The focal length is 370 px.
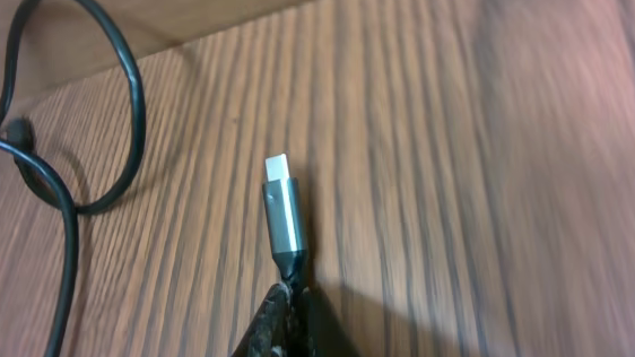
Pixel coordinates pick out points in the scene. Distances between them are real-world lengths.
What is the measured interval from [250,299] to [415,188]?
0.208 feet

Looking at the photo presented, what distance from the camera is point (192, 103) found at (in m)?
0.17

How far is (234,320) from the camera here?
118mm

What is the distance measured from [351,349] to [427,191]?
2.32 inches

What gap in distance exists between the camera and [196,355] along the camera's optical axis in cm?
11.9

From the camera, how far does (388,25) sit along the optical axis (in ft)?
0.46

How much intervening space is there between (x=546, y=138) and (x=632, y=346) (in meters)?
0.05

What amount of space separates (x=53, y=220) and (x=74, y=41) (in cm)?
9.0

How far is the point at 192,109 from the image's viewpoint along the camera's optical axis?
166 millimetres

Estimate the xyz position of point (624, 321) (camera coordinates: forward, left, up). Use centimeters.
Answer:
(8.3, -6.8, -3.1)

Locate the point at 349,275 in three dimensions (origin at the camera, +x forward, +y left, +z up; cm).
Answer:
(11.0, -0.9, -2.9)

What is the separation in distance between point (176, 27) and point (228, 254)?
0.365 ft

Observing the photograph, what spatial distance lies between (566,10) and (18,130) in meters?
0.26

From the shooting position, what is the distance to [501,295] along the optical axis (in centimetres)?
9.3

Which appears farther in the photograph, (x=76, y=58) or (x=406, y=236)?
(x=76, y=58)

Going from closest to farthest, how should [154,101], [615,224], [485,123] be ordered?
[615,224] < [485,123] < [154,101]

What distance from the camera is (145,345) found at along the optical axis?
127mm

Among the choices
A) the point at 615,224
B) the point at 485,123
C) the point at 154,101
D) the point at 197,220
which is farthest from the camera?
the point at 154,101

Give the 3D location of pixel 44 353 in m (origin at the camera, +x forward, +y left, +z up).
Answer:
(0.138, 0.106, -0.068)

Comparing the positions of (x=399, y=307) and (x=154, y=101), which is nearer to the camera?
(x=399, y=307)

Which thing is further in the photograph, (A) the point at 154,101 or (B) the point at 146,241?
(A) the point at 154,101

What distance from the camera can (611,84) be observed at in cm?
10.3

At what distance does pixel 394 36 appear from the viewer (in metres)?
0.14
